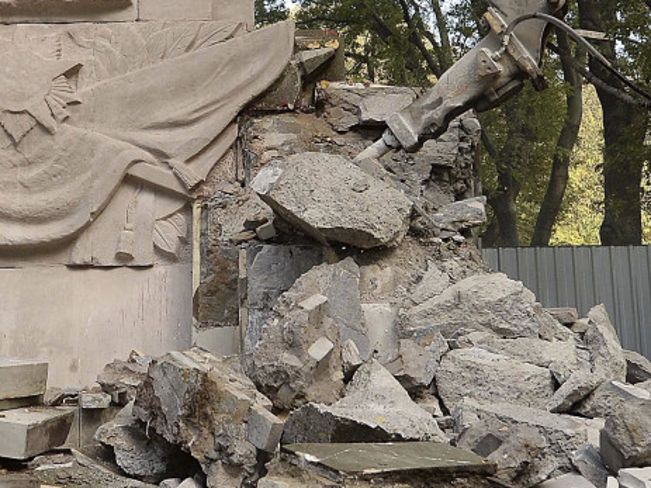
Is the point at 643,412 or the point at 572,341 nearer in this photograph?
the point at 643,412

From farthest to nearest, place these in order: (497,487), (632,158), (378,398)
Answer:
(632,158), (378,398), (497,487)

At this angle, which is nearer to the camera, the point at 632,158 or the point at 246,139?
the point at 246,139

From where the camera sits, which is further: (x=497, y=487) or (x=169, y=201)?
(x=169, y=201)

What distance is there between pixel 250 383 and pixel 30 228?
252 centimetres

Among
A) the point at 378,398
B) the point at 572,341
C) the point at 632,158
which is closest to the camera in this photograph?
the point at 378,398

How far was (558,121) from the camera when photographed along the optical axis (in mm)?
21120

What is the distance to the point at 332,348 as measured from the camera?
21.7ft

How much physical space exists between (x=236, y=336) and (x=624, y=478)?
10.7 ft

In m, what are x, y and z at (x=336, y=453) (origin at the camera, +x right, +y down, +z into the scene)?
(0.03, 0.77, 4.88)

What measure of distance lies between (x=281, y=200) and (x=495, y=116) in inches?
544

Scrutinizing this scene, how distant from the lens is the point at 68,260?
333 inches

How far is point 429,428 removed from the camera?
5792 mm

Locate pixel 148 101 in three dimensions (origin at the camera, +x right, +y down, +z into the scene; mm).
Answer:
(-1188, -956, 8560)

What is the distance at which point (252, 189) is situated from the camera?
8.16 m

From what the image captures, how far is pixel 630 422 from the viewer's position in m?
5.62

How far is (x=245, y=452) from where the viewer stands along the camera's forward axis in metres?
6.03

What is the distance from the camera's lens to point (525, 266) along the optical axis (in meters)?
16.4

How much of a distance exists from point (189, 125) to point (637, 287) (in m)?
8.91

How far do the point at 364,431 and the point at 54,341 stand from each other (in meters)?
3.59

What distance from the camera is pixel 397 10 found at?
65.7 ft

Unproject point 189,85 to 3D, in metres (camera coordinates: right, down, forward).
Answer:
(-0.91, -1.07, 8.59)

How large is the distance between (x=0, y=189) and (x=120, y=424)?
231 centimetres
